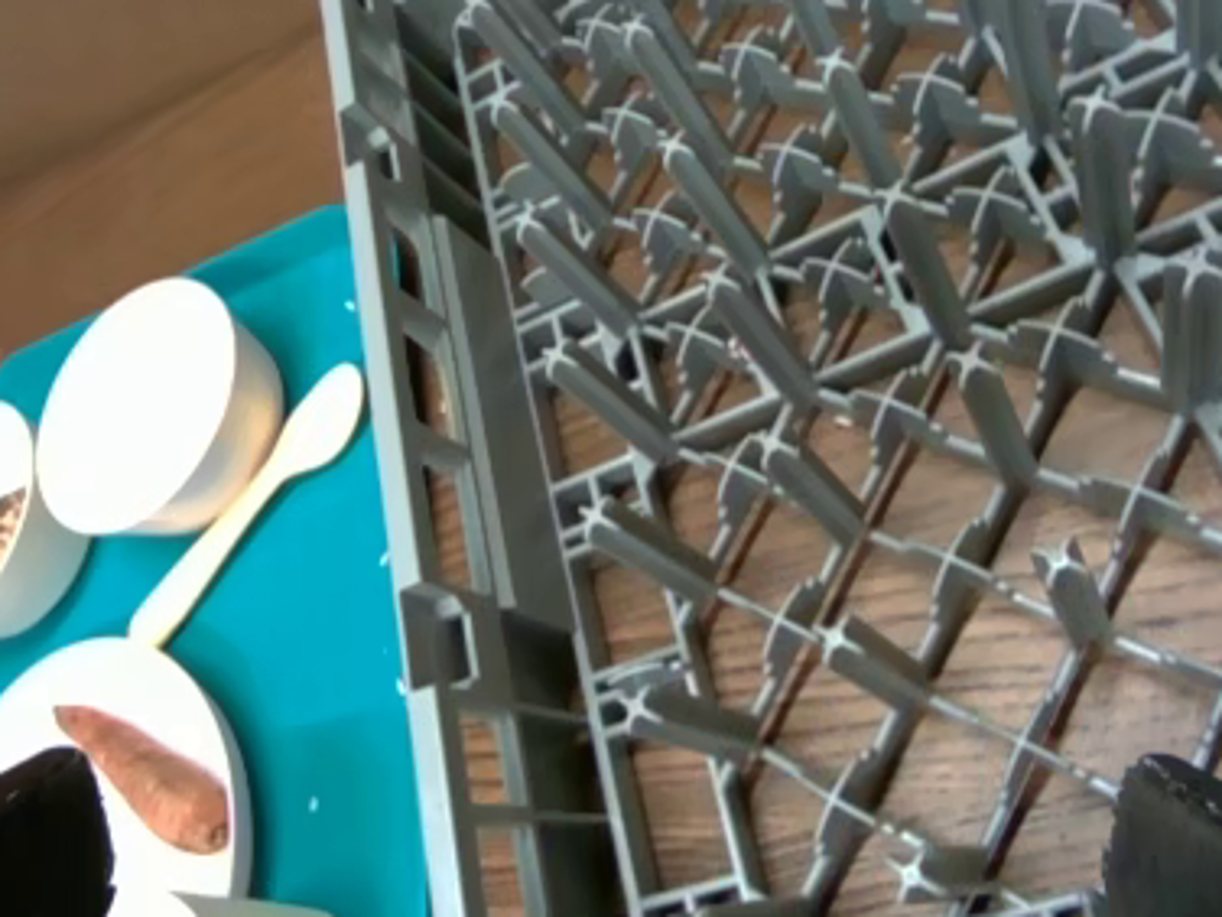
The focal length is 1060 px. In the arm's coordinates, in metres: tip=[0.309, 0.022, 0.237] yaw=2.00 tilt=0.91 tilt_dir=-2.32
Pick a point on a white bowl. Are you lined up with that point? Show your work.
White bowl: at (164, 411)
Going straight down, the gripper lands at: (942, 837)
Gap right in the picture ~ -0.316 m
Gap up in the picture ~ 0.172 m
Picture right, in the arm's axes = (cos(yaw), sin(yaw)) = (cos(2.00), sin(2.00)) = (-0.416, 0.909)
Picture up, in the arm's axes = (-sin(yaw), cos(yaw)) = (-0.909, -0.416)
Move = gap right * picture right + gap up * picture up = -0.316 * (-0.416, 0.909) + 0.172 * (-0.909, -0.416) = (-0.025, -0.359) m
Goal = tip + move = (0.309, 0.022) + (-0.025, -0.359) = (0.284, -0.337) m
Distance to move = sqrt((-0.025)**2 + (-0.359)**2) = 0.360 m
Lined up (within 0.02 m)? 0.360 >= 0.02, so no
